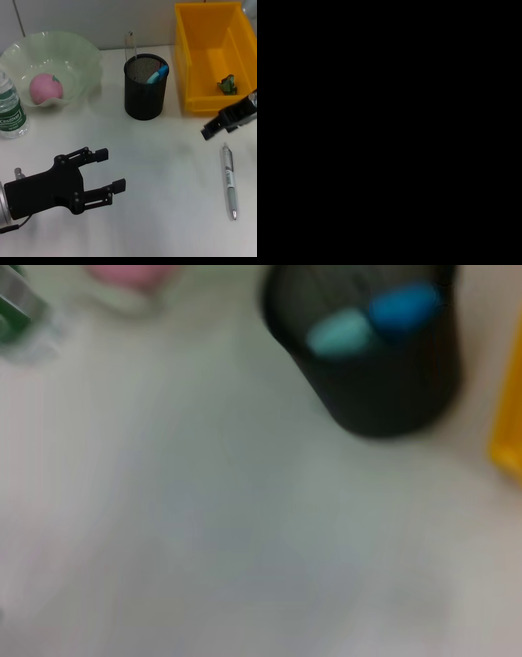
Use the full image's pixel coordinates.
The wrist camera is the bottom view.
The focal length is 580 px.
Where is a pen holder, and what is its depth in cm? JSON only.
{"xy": [385, 387], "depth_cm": 26.5}
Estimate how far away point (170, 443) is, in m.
0.357
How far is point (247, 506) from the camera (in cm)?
32.7
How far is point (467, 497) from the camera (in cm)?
29.4
